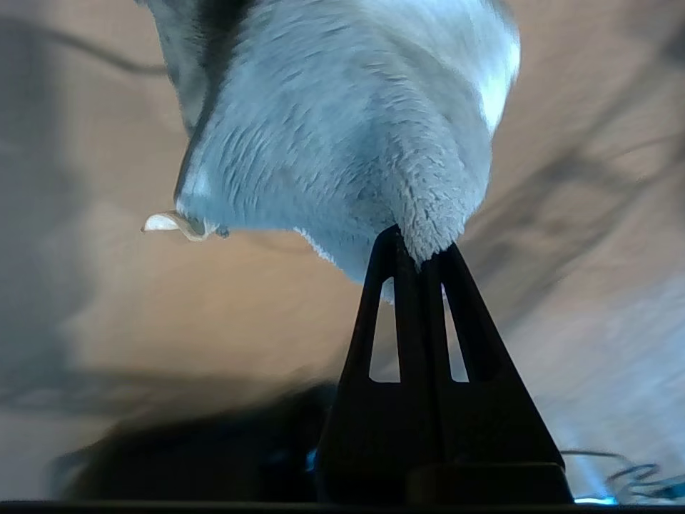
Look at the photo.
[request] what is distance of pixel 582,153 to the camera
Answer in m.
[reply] 0.338 meters
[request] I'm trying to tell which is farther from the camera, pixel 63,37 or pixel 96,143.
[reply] pixel 96,143
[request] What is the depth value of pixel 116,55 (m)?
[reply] 0.248 meters
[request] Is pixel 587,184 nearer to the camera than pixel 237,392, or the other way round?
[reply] pixel 587,184
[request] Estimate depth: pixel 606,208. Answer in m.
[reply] 0.381 meters
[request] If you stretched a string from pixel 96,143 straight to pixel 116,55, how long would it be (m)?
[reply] 0.057 meters
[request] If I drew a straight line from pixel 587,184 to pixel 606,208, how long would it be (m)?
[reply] 0.038 meters
